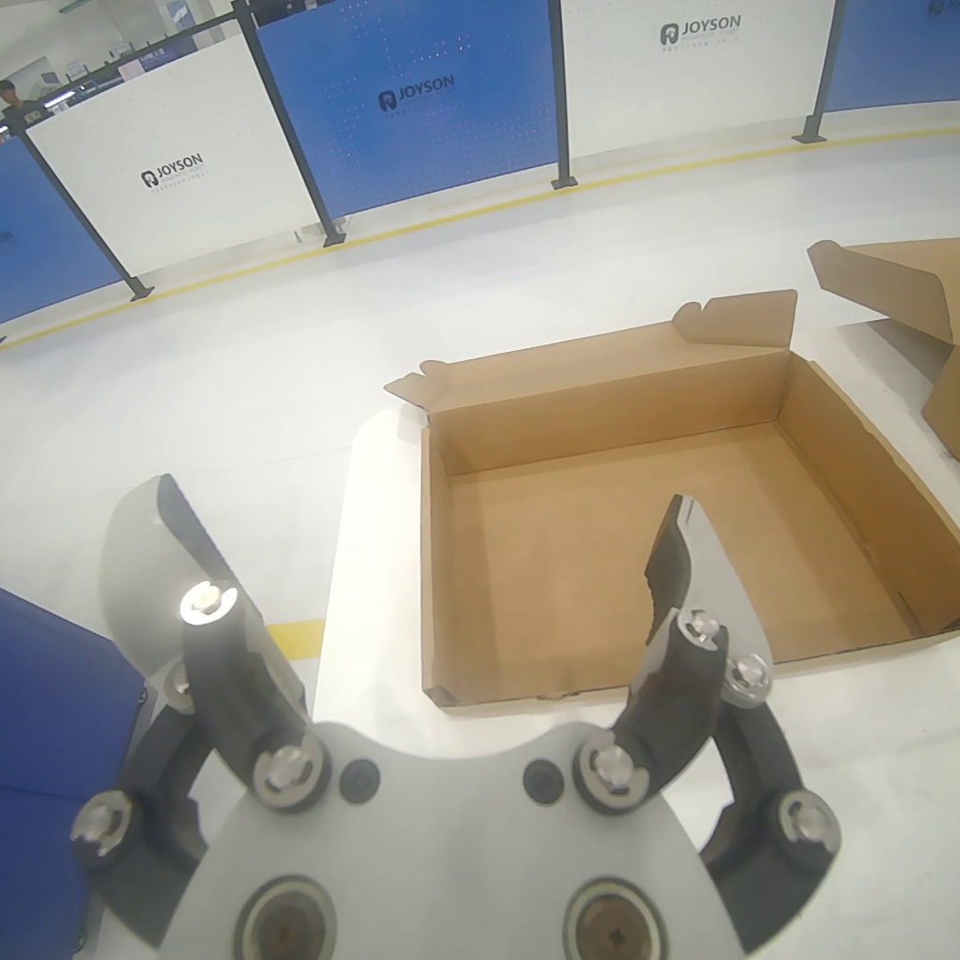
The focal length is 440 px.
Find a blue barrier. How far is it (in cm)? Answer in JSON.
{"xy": [405, 98], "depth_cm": 227.0}
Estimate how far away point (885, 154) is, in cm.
217.3
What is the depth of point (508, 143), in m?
2.49
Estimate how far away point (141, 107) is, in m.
2.16
